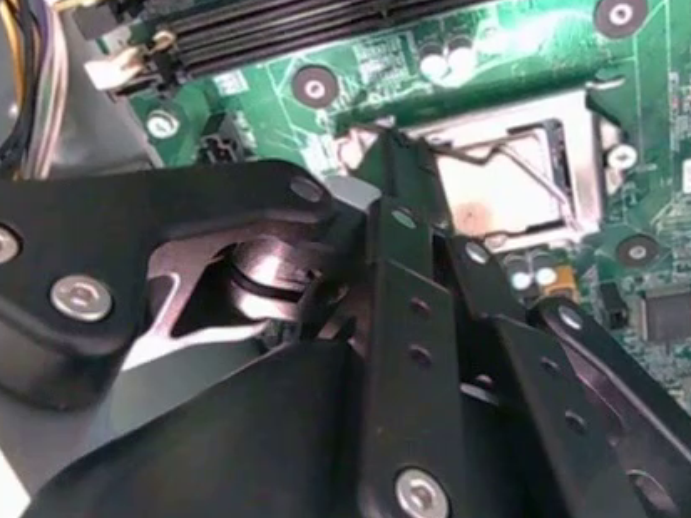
[request] how far away is the spot at pixel (196, 45) from the camera in this shot
Round it. Use a full sentence.
[reply] The camera depth at the spot at pixel (196, 45) is 6 inches.
[request] please estimate depth for the spot at pixel (290, 426)
Round it. Use a full sentence.
[reply] The spot at pixel (290, 426) has a depth from the camera of 3 inches.
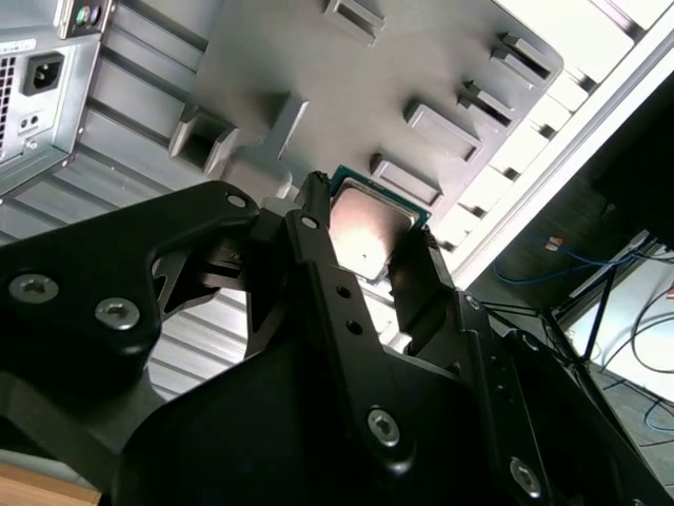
[request] how far away is the spot at pixel (381, 54) from the camera in this shot
Round it. Use a full sentence.
[reply] The camera depth at the spot at pixel (381, 54) is 11 inches.
[request] please estimate depth for the spot at pixel (58, 140)
Round it. Use a full sentence.
[reply] The spot at pixel (58, 140) has a depth from the camera of 12 inches.
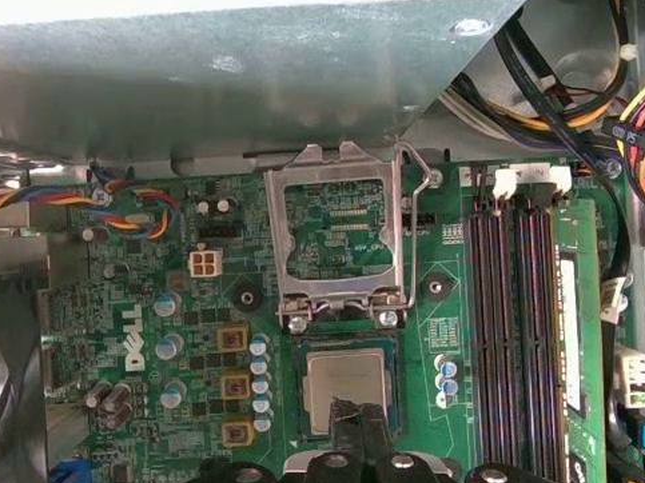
[request] how far away is the spot at pixel (520, 406) from the camera in this shot
Round it. Use a full sentence.
[reply] The camera depth at the spot at pixel (520, 406) is 8 inches.
[request] please estimate depth for the spot at pixel (419, 107)
Round it. Use a full sentence.
[reply] The spot at pixel (419, 107) has a depth from the camera of 6 inches.
